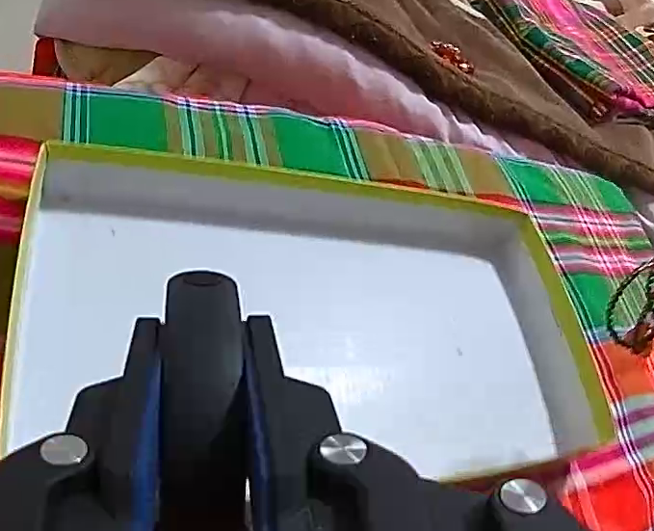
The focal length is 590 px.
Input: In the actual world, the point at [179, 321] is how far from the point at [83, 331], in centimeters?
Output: 13.9 centimeters.
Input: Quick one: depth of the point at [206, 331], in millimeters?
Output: 106 millimeters.
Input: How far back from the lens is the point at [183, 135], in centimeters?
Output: 31.1 centimeters.
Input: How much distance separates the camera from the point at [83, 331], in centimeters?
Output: 22.5 centimeters.
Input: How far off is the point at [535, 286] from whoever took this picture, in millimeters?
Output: 338 millimeters.
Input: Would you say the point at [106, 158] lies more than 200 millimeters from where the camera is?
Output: Yes.
